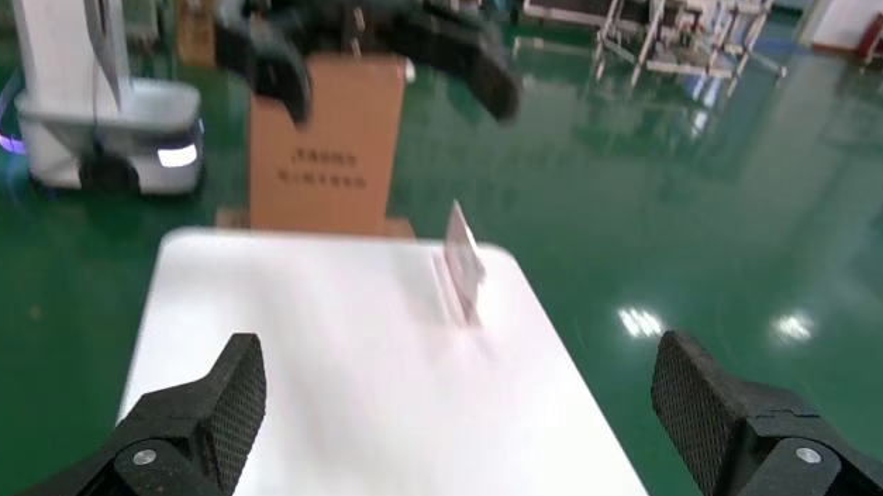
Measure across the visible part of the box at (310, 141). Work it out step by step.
True size ≈ 43.9 cm
Edge pixels: (248, 138), (394, 146)
Size in pixels = √((394 − 248)² + (146 − 138)²) = 146 px
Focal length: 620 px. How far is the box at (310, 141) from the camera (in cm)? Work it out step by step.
Depth = focal length × true size / size in pixels = 620 × 43.9 / 146 = 186.4 cm
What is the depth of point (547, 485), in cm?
66.9
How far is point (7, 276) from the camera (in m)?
1.860
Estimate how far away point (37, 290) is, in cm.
182.8
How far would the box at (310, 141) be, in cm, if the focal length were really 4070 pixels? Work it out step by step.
Depth = focal length × true size / size in pixels = 4070 × 43.9 / 146 = 1223.8 cm
